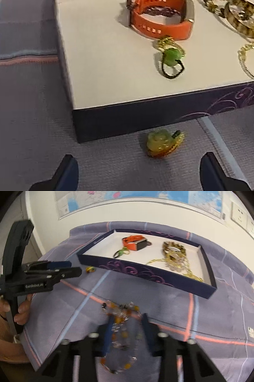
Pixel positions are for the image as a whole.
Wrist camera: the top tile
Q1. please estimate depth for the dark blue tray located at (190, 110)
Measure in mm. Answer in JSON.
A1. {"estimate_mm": 161}

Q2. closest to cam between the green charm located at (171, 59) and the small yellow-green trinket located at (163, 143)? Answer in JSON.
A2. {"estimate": "small yellow-green trinket"}

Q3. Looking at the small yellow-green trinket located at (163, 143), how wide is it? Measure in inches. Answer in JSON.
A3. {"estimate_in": 1}

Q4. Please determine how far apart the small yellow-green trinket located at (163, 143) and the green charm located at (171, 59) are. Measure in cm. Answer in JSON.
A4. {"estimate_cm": 8}

